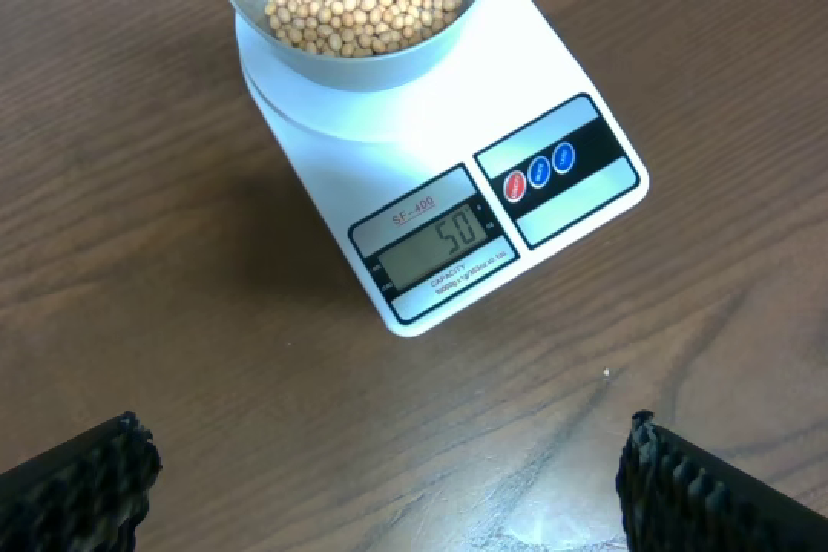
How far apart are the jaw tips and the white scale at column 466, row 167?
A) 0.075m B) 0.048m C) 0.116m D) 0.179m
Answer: D
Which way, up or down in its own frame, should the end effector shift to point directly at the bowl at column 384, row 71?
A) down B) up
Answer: B
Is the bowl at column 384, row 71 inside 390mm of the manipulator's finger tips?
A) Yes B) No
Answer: A
